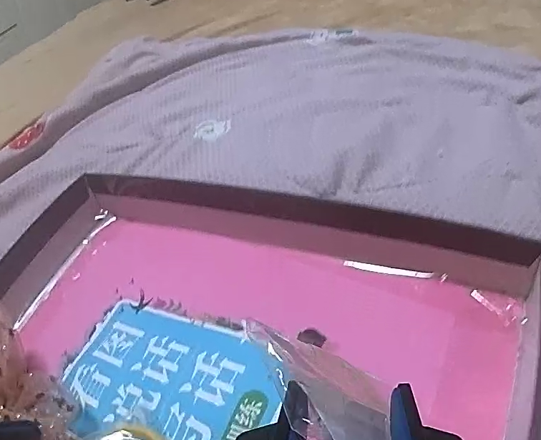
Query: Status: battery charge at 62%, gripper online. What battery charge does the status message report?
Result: The status message reports a battery charge of 62%.
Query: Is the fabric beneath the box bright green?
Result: No, the fabric is a pale purple colour.
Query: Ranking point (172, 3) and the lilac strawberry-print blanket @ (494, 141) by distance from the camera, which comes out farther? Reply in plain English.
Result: Point (172, 3) is deeper.
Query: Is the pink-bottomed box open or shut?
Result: Open
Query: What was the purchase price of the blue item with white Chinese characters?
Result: The purchase price cannot be determined from the photo.
